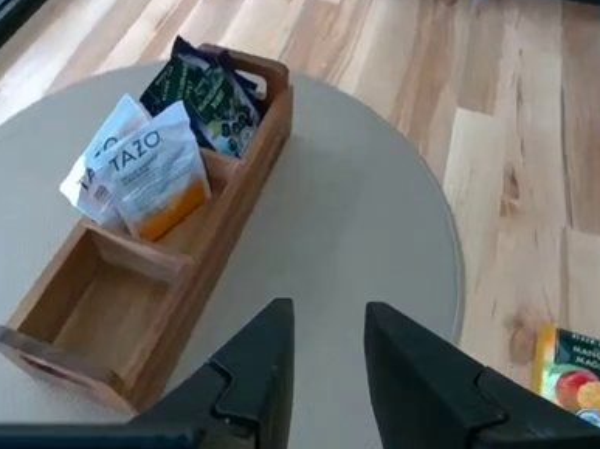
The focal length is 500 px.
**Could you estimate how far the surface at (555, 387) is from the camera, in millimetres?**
297

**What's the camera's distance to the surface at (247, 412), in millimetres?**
59

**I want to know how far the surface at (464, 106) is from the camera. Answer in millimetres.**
438

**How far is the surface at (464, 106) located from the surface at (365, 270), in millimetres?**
192

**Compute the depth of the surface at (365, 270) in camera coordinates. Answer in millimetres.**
341

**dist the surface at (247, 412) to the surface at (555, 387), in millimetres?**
296

